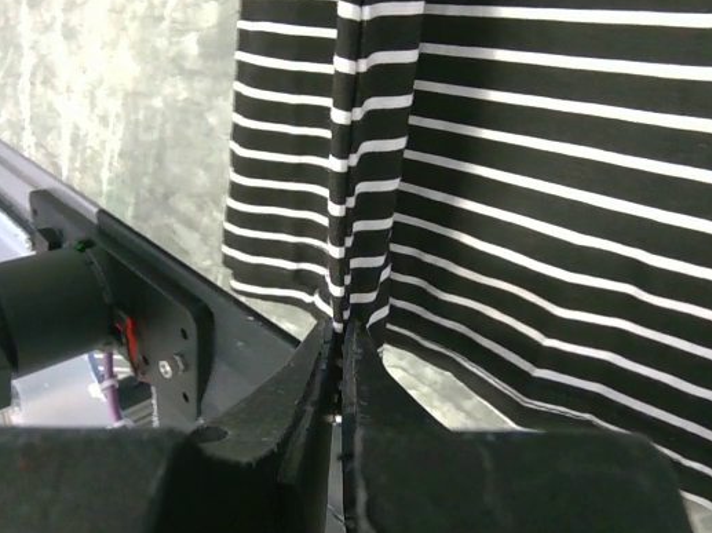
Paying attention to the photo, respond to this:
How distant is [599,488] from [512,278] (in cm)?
11.6

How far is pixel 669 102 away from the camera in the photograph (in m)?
0.110

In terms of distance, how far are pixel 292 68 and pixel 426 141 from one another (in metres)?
0.049

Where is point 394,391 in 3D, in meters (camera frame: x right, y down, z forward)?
(0.007, 0.022, 0.095)

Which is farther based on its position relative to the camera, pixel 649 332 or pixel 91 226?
pixel 91 226

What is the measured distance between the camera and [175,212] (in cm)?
26.3

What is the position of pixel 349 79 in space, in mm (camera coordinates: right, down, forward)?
(-2, -45, 129)

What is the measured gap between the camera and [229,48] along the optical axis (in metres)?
0.205

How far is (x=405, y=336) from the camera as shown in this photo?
0.175 m

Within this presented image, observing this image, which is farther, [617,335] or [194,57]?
[194,57]

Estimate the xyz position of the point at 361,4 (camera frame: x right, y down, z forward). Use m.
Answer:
(0.001, -0.060, 0.123)

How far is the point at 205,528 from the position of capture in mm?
41

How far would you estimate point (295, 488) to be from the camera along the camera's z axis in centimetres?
6.4

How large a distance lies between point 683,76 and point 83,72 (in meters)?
0.289

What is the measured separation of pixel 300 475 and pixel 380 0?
104 millimetres

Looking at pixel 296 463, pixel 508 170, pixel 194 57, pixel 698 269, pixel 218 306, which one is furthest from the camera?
pixel 218 306

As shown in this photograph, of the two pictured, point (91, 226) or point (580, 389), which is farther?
point (91, 226)

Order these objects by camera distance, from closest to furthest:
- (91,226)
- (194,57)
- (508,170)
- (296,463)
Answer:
(296,463) → (508,170) → (194,57) → (91,226)

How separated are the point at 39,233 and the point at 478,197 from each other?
1.028 ft

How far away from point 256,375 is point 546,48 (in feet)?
0.601

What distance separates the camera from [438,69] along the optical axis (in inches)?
5.56

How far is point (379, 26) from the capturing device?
4.98 inches

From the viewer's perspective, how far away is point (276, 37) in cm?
16.4
